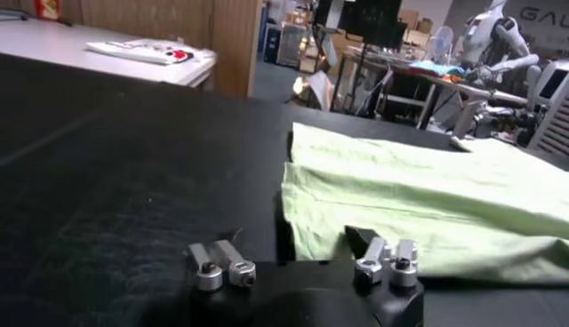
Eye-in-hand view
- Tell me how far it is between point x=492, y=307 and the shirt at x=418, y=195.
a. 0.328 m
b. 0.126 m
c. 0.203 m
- b
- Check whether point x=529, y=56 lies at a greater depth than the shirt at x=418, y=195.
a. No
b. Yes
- b
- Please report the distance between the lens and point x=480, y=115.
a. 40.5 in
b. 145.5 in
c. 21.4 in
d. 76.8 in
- d
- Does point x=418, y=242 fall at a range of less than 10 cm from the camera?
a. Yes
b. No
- b
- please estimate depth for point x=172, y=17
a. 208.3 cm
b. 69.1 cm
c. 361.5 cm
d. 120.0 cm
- d
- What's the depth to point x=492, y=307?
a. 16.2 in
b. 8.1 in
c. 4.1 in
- b
